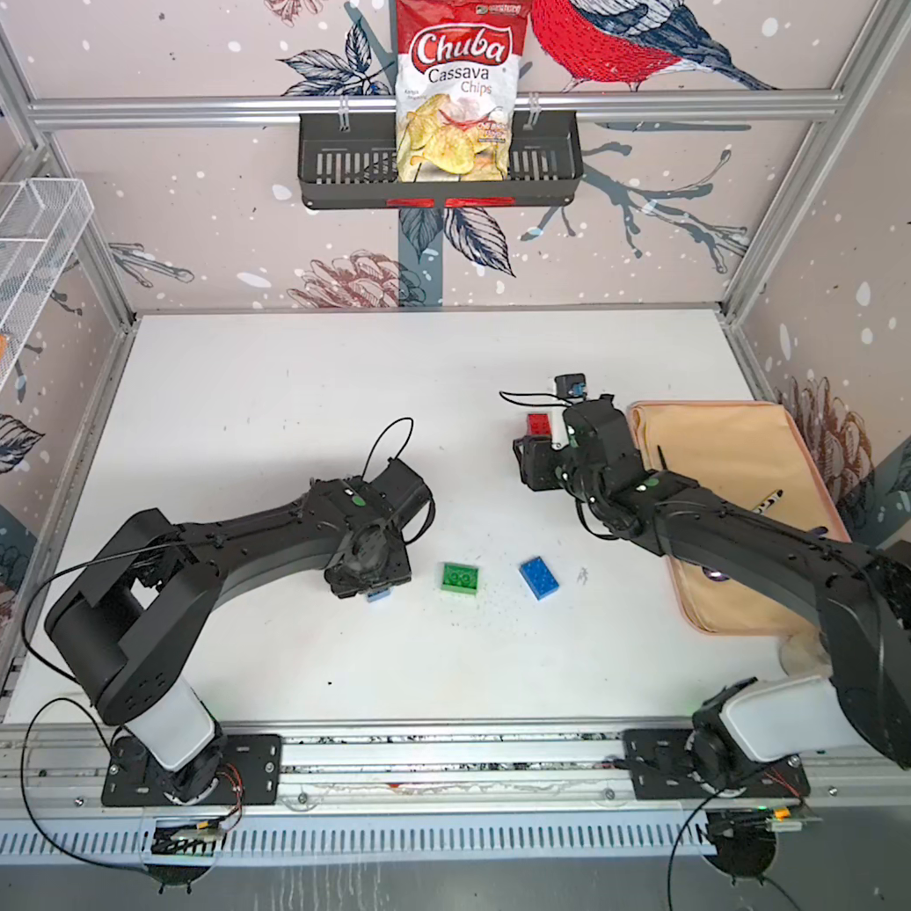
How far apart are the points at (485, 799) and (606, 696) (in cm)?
19.7
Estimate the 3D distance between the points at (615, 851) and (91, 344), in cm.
109.8
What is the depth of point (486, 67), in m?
0.86
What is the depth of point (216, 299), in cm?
125.5
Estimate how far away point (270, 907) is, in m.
0.67
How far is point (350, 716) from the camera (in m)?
0.79
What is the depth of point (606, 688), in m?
0.81
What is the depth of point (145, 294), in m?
1.25
